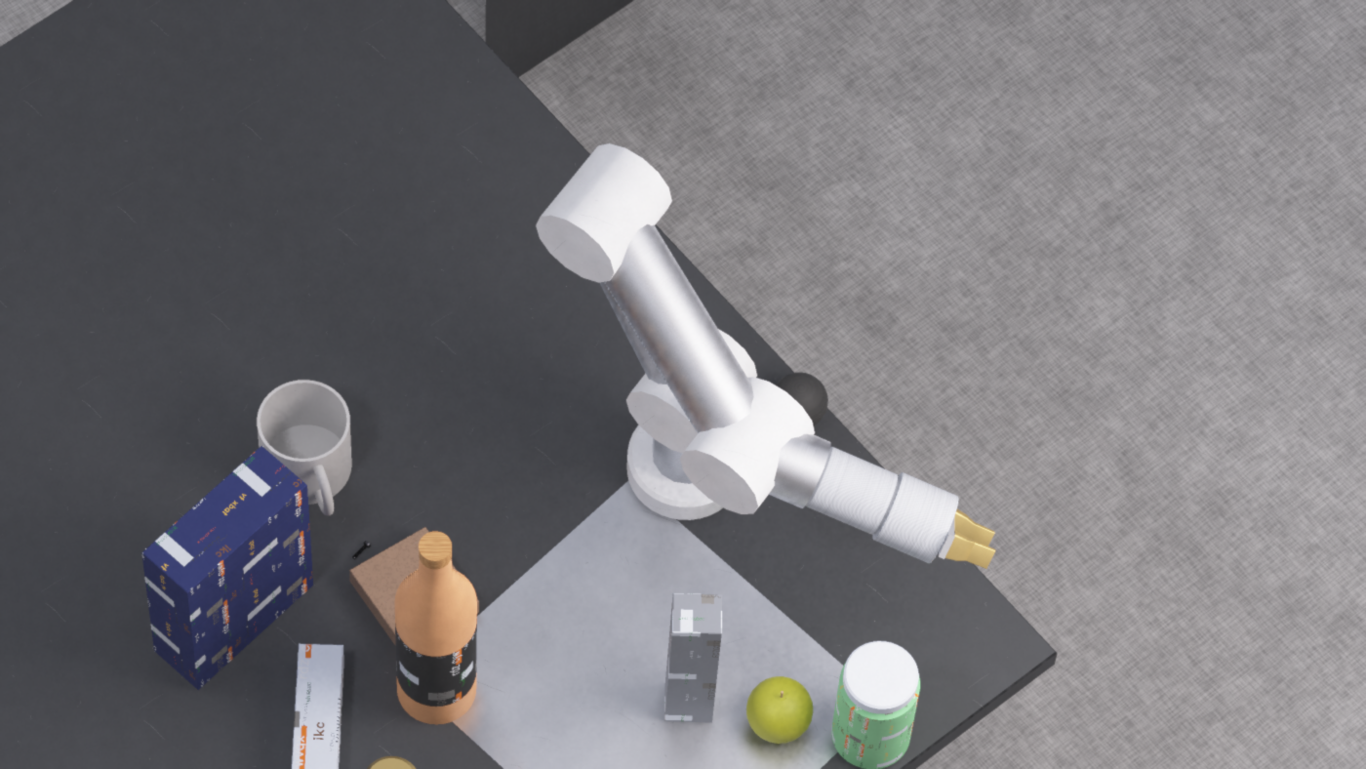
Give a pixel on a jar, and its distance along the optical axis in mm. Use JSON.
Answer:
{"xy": [875, 705], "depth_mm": 4529}

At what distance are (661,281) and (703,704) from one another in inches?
17.04

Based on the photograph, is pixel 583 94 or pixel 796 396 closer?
pixel 796 396

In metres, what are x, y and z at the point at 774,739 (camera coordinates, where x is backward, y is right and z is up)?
(-4.626, 0.087, -0.336)

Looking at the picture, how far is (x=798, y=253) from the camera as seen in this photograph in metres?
5.712

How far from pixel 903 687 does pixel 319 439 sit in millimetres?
658

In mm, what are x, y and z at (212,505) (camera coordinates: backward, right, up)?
(-4520, -436, -113)

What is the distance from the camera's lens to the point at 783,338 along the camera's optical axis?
18.557 feet

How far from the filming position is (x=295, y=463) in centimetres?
468.6

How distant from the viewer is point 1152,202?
576.5cm

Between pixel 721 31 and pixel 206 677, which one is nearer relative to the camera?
pixel 206 677

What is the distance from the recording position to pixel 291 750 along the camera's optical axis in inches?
182.44

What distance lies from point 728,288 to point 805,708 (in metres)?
1.145

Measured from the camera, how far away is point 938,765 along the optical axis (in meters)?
5.402

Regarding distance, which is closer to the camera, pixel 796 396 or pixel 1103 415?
pixel 796 396

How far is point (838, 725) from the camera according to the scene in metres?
4.608

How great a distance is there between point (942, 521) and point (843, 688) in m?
0.191

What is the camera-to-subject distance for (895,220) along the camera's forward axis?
5.739 metres
